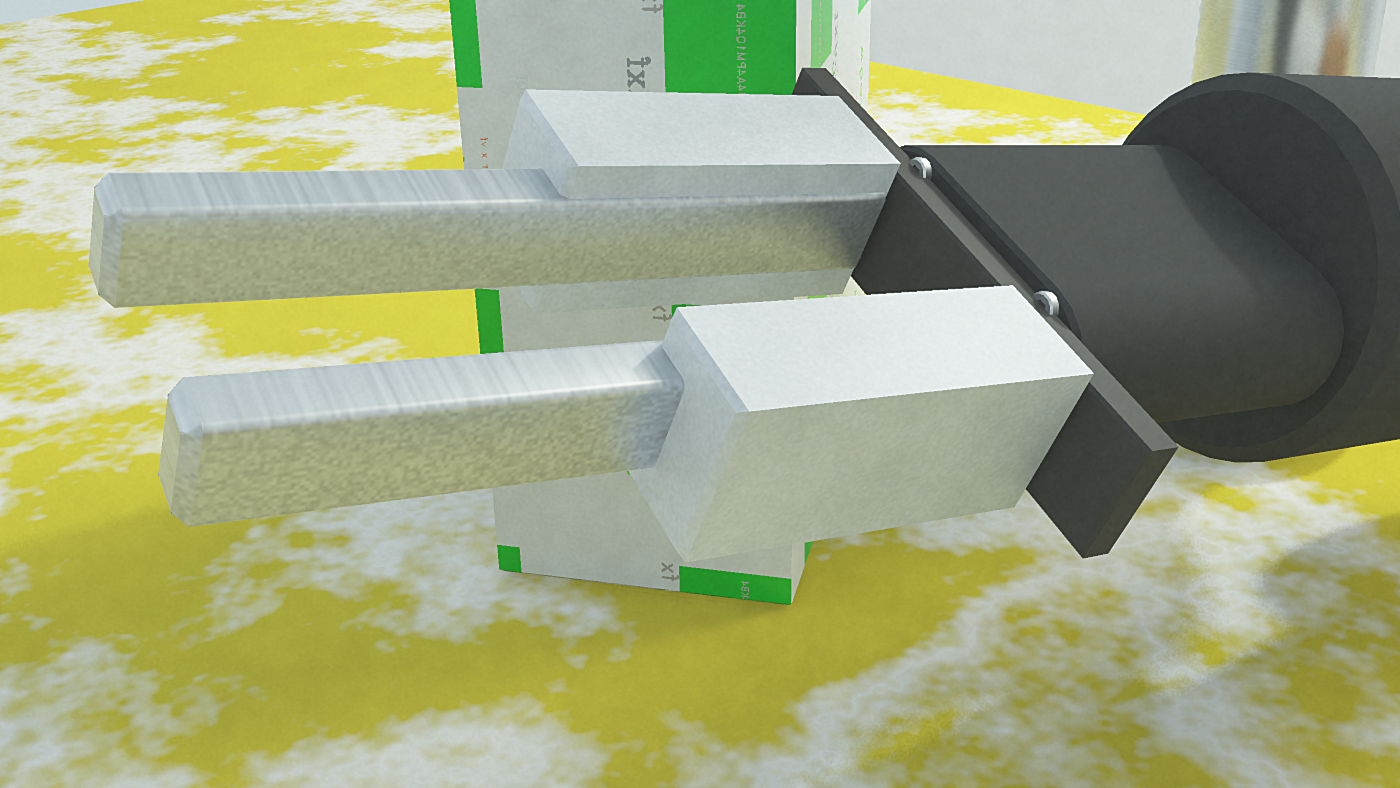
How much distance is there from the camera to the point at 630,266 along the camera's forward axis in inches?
8.76

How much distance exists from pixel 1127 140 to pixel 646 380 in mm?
141

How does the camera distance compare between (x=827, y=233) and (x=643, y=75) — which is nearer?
(x=827, y=233)

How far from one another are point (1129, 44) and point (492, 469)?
2940mm

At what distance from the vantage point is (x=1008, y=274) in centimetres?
22.5

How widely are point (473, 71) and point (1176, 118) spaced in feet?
0.432

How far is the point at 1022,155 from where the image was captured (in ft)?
0.825

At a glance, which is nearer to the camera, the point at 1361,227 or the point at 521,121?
the point at 521,121

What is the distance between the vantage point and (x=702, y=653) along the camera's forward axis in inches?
12.51

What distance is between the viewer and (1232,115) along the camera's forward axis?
26.4cm

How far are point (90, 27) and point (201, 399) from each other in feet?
2.674

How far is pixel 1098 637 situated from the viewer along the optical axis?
1.051 ft

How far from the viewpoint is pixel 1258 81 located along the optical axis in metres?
0.261

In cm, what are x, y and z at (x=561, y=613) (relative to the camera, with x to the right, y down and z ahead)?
(-3.0, 4.7, 33.2)

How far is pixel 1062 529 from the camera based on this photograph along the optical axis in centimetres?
21.5

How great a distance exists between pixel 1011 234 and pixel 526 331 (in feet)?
0.403

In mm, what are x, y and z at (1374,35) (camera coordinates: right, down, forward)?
(163, -87, 371)

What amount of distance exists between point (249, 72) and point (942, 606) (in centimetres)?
57.0

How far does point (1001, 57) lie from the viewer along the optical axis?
310.8 cm

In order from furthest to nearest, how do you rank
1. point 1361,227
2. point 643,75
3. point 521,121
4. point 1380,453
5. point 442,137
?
point 442,137 → point 1380,453 → point 643,75 → point 1361,227 → point 521,121

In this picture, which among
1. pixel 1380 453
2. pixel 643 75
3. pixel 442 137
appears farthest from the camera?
pixel 442 137

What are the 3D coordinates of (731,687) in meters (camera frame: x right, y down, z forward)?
(0.006, 0.059, 0.307)

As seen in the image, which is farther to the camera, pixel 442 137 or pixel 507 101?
pixel 442 137
